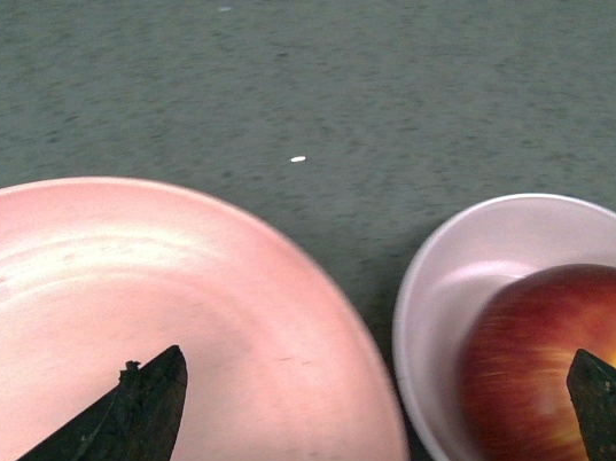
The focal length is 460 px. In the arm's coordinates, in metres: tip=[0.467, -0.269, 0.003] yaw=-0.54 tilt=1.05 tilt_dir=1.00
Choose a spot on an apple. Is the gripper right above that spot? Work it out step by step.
Apple: at (610, 312)
Going straight down, the gripper lands at: (342, 435)
Error right in the picture: about 0.073 m
Error up in the picture: about 0.025 m
Picture right, in the arm's axes = (cos(yaw), sin(yaw)) = (cos(-0.54), sin(-0.54)) = (0.858, -0.514)
Picture up, in the arm's axes = (-sin(yaw), cos(yaw)) = (0.514, 0.858)
Move = error right * picture right + error up * picture up = 0.073 * (0.858, -0.514) + 0.025 * (0.514, 0.858) = (0.075, -0.016) m
Target = tip + move = (0.467, -0.269) + (0.075, -0.016) = (0.542, -0.285) m
Distance to move = sqrt(0.075^2 + (-0.016)^2) = 0.077 m
Lined up (within 0.02 m)? 0.077 >= 0.02, so no
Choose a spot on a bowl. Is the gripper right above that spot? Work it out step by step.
Bowl: at (508, 237)
Going straight down, the gripper lands at: (342, 435)
Error right in the picture: about 0.070 m
Error up in the picture: about 0.079 m
Picture right, in the arm's axes = (cos(yaw), sin(yaw)) = (cos(-0.54), sin(-0.54)) = (0.858, -0.514)
Picture up, in the arm's axes = (-sin(yaw), cos(yaw)) = (0.514, 0.858)
Move = error right * picture right + error up * picture up = 0.070 * (0.858, -0.514) + 0.079 * (0.514, 0.858) = (0.101, 0.032) m
Target = tip + move = (0.467, -0.269) + (0.101, 0.032) = (0.568, -0.237) m
Distance to move = sqrt(0.101^2 + 0.032^2) = 0.106 m
Lined up (within 0.02 m)? 0.106 >= 0.02, so no
